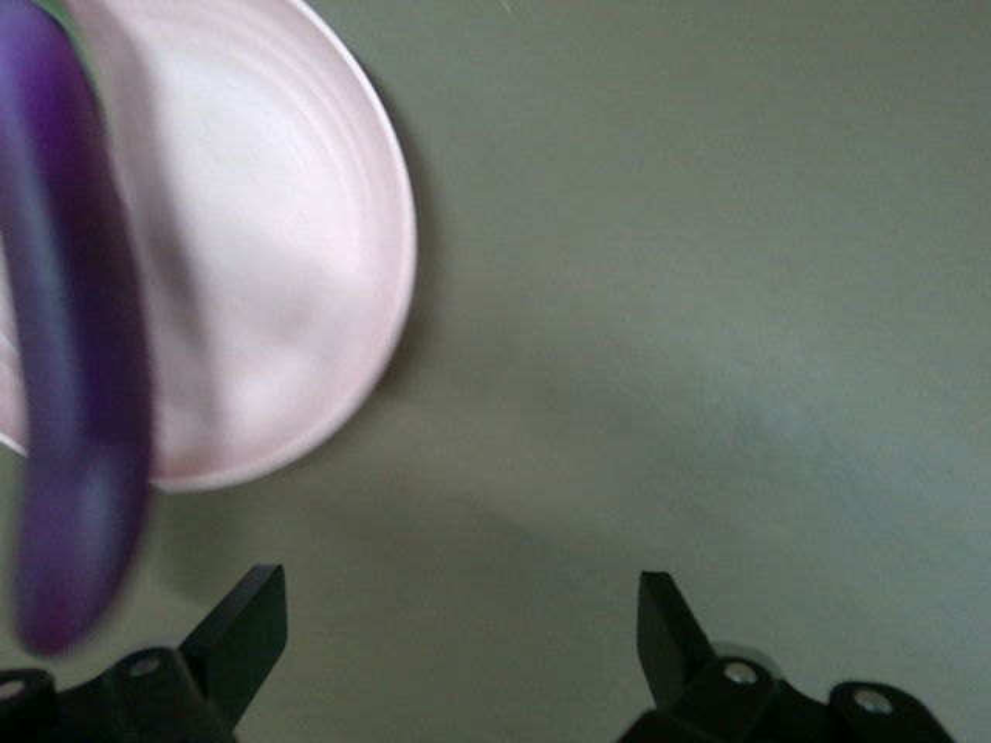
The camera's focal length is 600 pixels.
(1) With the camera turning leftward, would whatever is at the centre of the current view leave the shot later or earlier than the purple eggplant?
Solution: Earlier.
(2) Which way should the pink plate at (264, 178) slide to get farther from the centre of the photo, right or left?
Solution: Left.
